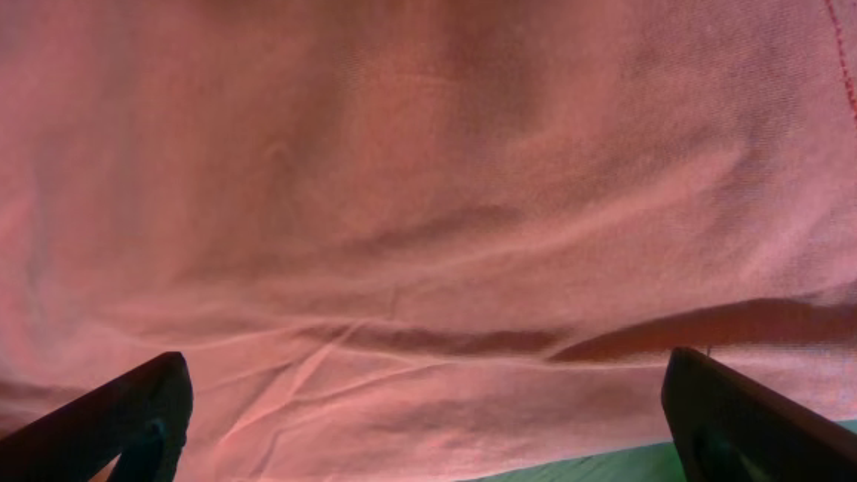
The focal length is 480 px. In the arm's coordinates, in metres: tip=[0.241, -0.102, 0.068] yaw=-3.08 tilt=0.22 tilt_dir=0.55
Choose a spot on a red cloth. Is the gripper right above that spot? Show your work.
Red cloth: pixel (418, 178)
Where the gripper would land: (472, 195)
Error right in the picture: about -0.018 m
Error up in the picture: about 0.004 m
Picture right, in the arm's axes = (cos(yaw), sin(yaw)) = (cos(-3.08), sin(-3.08)) = (-0.998, -0.062)
Picture up, in the arm's axes = (-sin(yaw), cos(yaw)) = (0.062, -0.998)
Move = error right * picture right + error up * picture up = -0.018 * (-0.998, -0.062) + 0.004 * (0.062, -0.998) = (0.018, -0.003) m
New position = tip + move = (0.241, -0.102) + (0.018, -0.003) = (0.259, -0.105) m
Distance to move = sqrt(0.018^2 + (-0.003)^2) = 0.018 m
Lined up (within 0.02 m)? 0.018 < 0.02, so yes
